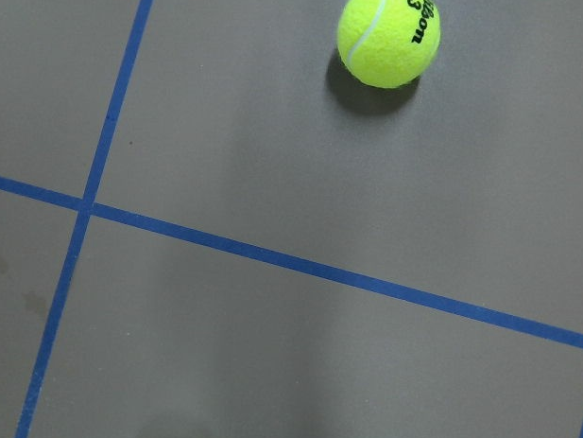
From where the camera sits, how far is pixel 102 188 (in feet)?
1.127

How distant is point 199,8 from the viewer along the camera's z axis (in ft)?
1.126

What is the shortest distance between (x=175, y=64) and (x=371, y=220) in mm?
196

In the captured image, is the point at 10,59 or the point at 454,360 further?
the point at 10,59

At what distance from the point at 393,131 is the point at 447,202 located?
0.067 metres

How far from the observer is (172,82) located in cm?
34.2

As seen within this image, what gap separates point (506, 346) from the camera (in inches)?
12.56

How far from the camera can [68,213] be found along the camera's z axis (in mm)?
345

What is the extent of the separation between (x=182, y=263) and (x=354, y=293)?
134 mm

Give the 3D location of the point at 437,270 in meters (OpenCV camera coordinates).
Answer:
(0.109, 0.038, 0.324)

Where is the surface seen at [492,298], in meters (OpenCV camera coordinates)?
(0.148, 0.059, 0.321)

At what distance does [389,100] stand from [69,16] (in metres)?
0.265

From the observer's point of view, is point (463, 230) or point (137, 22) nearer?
point (463, 230)

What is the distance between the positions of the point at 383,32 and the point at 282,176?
0.123m

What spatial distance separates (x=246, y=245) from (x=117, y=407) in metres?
0.159

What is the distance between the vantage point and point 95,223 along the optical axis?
343 millimetres

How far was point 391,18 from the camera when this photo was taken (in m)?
0.271

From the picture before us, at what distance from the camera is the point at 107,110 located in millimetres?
345

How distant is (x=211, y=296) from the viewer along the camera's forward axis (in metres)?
0.335

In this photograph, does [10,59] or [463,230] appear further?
[10,59]

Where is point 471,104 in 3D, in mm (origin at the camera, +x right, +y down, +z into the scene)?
(135, -86, 326)
